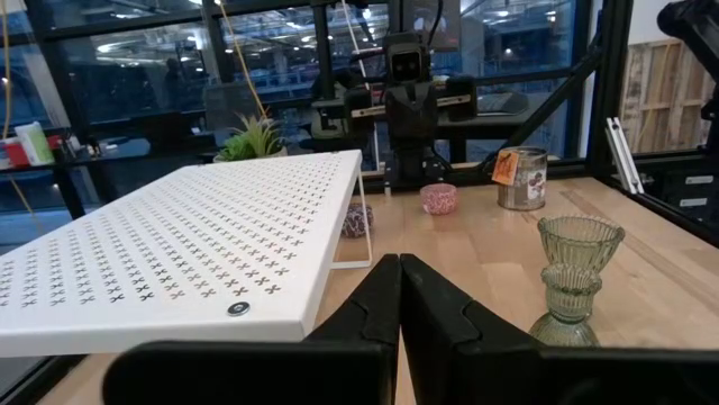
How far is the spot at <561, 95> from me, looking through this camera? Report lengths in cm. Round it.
About 68 centimeters.
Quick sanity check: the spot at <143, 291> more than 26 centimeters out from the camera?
No.
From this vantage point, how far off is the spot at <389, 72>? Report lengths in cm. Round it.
About 52 centimeters.
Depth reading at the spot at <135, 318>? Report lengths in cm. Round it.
About 15 centimeters.
